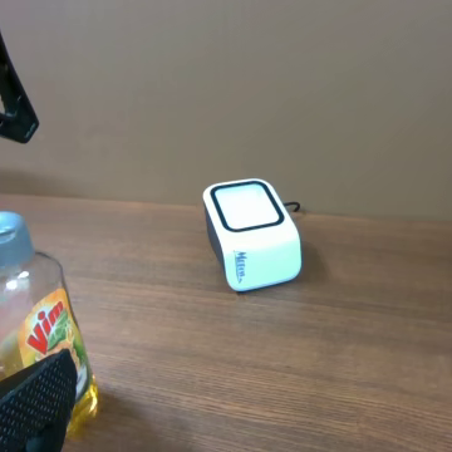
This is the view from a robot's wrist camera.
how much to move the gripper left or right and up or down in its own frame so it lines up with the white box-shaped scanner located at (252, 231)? Shift 2.3 cm left and 12.0 cm down.
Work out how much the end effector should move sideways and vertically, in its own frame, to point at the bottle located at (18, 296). Move 15.4 cm left and 6.9 cm down.
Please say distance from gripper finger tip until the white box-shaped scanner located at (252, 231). Around 35.2 cm, I'd say.
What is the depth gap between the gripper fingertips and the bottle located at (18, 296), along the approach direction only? 13.0 cm forward.
